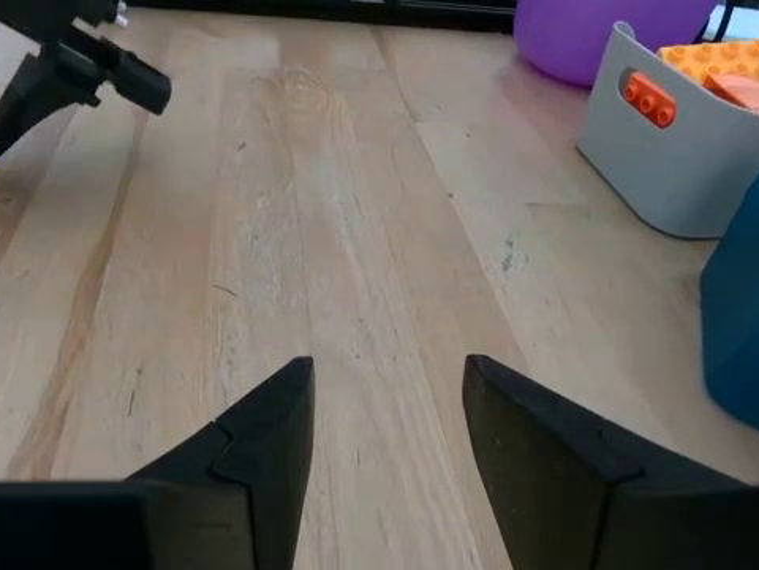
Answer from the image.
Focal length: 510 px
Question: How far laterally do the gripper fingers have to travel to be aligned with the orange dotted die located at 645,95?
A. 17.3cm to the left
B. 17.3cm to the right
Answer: B. 17.3cm to the right

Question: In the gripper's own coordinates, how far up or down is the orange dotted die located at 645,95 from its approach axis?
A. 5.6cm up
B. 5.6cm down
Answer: A. 5.6cm up

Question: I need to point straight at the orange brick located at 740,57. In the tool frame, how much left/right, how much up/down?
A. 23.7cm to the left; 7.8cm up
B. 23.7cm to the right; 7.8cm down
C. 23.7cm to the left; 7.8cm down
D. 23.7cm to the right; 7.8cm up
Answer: D. 23.7cm to the right; 7.8cm up

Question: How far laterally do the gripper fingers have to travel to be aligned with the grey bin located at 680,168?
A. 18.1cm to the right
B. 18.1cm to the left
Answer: A. 18.1cm to the right

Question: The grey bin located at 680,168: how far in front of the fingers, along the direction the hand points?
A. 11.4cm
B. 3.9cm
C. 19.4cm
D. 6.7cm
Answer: C. 19.4cm

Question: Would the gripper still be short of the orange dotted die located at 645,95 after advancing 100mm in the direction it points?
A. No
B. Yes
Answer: B. Yes

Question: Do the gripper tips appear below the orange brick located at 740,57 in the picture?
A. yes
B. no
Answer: A. yes

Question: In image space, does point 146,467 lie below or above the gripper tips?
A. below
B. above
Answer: A. below

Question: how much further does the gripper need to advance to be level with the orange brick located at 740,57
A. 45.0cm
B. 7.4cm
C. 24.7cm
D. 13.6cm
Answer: C. 24.7cm

